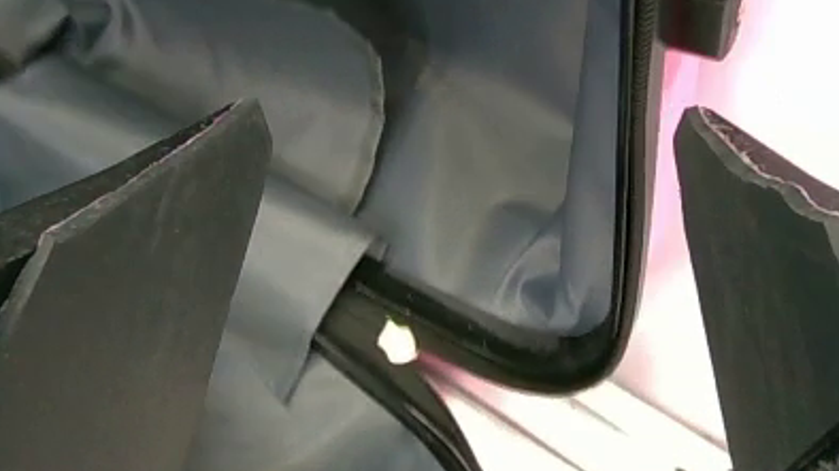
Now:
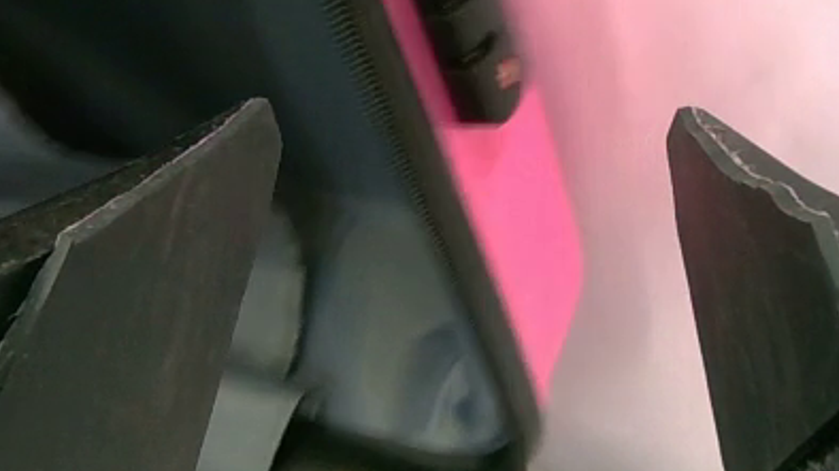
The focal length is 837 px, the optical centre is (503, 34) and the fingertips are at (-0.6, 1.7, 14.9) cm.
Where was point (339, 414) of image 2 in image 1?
[402, 262]
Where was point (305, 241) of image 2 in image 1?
[389, 90]
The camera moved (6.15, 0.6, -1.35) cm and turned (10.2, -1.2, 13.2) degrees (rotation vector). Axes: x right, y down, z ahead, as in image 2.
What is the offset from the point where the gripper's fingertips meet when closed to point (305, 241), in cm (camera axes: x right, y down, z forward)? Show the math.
In image 1: (389, 90)
Lens distortion: small
Without the rotation = (389, 90) rotated by (-10.2, 1.2, -13.2) degrees = (437, 265)
Shift in x = 437 - 305 = 132 px
Pixels from centre = 437 - 503 = -66 px
Depth = (focal length * move right - pixels from centre * move ahead) / shift = (837 * 6.15 - (-66) * (-1.35)) / 132 = (5147.55 - 89.1) / 132 = 5058.45 / 132 = 38.3 cm
Right of the camera = (x - centre x) * depth / focal length = (305 - 503) * 38.3 / 837 = -9.1 cm
Down from the camera = (y - centre y) * depth / focal length = (241 - 34) * 38.3 / 837 = 9.5 cm
From the fingertips = (right, down, depth) - fingertips = (-9.1, 9.5, 38.3) - (-0.6, 1.7, 14.9) = (-8.5, 7.8, 23.4) cm
Would the fingertips close on that exact spot? no
